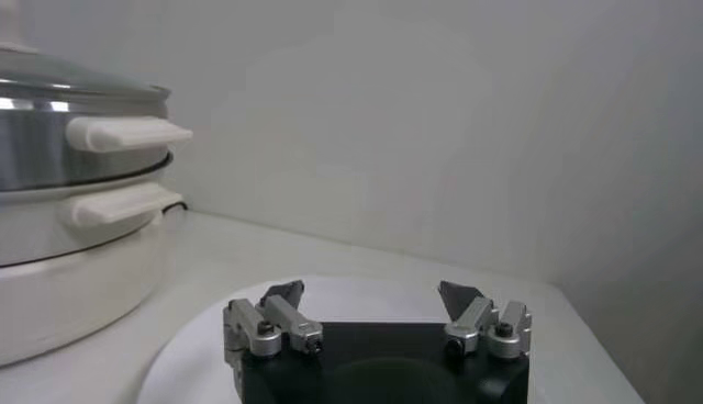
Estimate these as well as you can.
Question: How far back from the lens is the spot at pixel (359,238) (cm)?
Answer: About 61 cm.

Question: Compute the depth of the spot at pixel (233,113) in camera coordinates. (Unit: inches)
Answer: Maybe 24 in.

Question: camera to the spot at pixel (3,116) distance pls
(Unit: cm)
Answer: Around 23 cm.

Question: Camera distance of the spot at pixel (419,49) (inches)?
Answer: The camera is 21 in from the spot at pixel (419,49).

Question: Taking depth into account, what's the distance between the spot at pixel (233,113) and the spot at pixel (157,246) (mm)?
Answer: Close to 294 mm.

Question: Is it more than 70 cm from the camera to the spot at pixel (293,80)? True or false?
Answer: False

